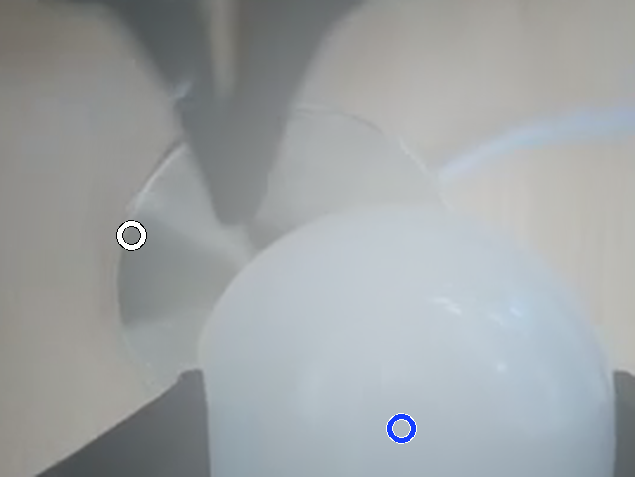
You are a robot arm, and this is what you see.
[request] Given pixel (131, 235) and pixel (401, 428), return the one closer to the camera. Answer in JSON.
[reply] {"value": "pixel (401, 428)"}
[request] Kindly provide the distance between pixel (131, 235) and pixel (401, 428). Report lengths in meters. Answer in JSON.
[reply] {"value_m": 0.147}
